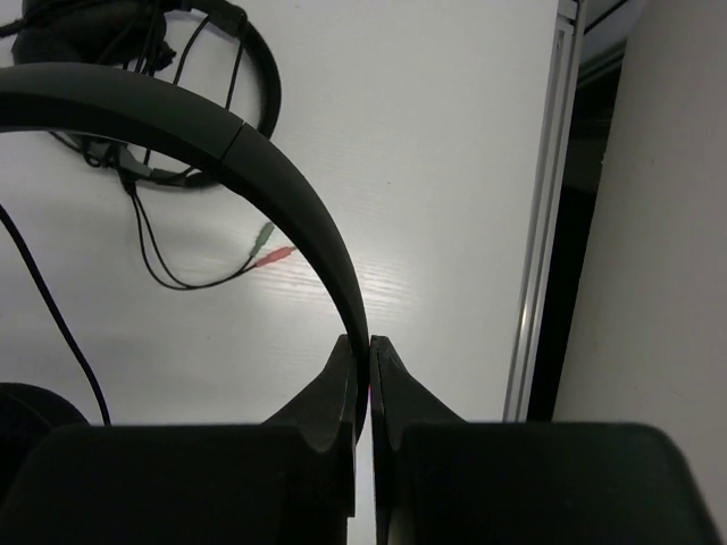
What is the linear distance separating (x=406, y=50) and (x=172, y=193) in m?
0.269

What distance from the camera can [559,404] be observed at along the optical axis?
0.563 m

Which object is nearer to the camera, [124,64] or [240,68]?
[124,64]

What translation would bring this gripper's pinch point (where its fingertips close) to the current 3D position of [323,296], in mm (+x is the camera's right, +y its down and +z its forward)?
(-43, -4, 278)

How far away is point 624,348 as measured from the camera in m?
0.499

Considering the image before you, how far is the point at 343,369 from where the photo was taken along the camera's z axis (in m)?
0.108

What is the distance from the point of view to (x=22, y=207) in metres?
0.352

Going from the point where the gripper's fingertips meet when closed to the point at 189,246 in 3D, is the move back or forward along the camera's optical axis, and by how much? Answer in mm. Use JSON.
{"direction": "forward", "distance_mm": 241}

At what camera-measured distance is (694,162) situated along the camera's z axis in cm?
47.6

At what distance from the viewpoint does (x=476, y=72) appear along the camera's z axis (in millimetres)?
477

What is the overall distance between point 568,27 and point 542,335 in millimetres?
372

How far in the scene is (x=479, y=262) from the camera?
0.478 metres

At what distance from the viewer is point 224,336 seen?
39.9 centimetres

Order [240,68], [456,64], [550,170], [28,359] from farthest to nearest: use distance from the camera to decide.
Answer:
[550,170]
[456,64]
[240,68]
[28,359]

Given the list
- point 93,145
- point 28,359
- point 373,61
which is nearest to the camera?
point 93,145

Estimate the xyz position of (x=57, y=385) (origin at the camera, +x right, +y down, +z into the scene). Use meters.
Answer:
(-0.256, 0.088, 0.360)

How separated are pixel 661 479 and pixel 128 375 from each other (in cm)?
41.8

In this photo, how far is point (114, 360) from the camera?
373 mm

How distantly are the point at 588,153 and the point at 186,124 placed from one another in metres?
0.661

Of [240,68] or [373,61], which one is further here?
[373,61]

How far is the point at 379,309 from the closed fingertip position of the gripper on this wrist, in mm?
296

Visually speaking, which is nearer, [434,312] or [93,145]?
[93,145]

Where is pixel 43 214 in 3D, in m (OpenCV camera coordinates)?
(-0.265, -0.052, 0.357)

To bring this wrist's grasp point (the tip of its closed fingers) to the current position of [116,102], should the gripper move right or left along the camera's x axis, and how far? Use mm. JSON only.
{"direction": "left", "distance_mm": 47}

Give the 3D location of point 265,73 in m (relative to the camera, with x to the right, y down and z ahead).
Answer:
(-0.091, -0.175, 0.380)

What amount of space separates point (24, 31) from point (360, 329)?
1.131 feet

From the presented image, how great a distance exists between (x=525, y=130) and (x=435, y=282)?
0.202 meters
